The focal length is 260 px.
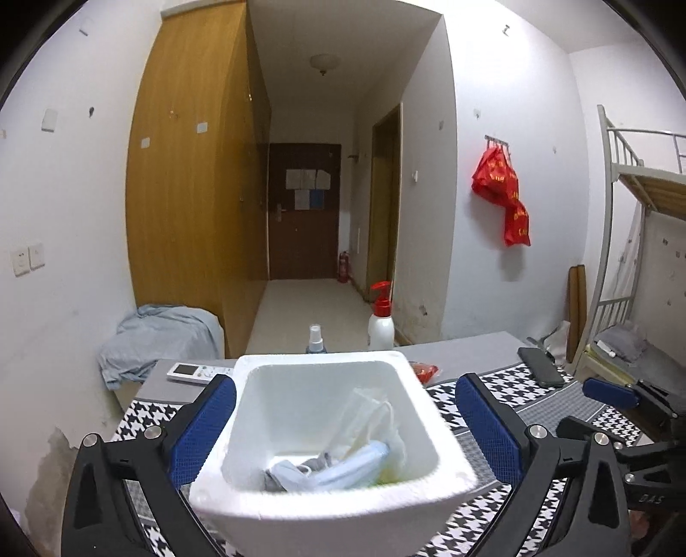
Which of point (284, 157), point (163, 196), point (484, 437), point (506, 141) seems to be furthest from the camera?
point (284, 157)

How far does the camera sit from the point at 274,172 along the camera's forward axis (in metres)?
3.382

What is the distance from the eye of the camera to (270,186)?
3.437 m

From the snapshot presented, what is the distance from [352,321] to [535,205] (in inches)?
76.22

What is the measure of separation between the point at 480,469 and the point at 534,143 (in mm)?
1983

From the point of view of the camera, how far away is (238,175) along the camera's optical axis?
1.629m

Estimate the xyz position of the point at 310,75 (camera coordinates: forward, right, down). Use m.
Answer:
(2.033, -0.363, -2.358)

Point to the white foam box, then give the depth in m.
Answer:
(240, 429), 0.181 m

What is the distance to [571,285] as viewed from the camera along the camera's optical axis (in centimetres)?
165.5

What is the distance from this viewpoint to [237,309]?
1.740m

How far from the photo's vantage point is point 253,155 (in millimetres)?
2135

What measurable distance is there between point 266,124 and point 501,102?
2.715 m

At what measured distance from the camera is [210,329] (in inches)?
48.65

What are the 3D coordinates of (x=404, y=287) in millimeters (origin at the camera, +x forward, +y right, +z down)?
(2040, 471, -85)

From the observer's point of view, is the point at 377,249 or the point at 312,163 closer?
the point at 377,249

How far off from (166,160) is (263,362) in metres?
1.398

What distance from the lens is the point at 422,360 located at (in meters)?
0.552

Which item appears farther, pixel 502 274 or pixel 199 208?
pixel 502 274
